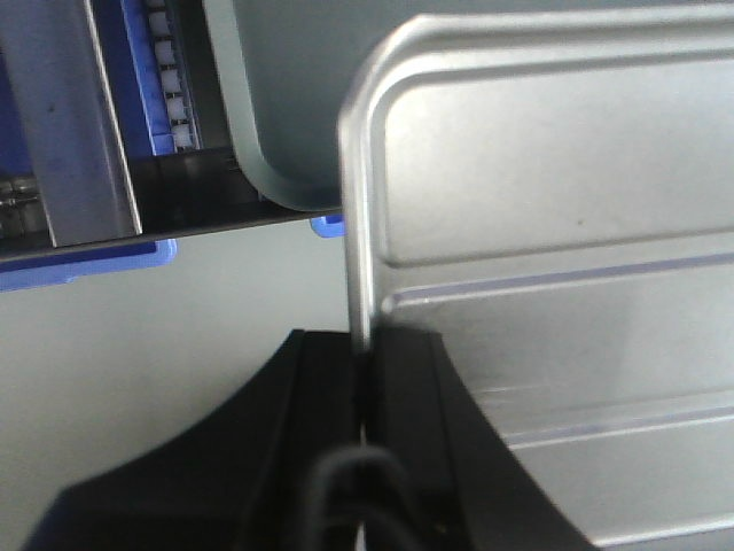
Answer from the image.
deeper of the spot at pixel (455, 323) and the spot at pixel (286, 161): The spot at pixel (286, 161)
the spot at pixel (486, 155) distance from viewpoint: 12.6 centimetres
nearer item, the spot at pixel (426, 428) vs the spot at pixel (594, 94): The spot at pixel (426, 428)
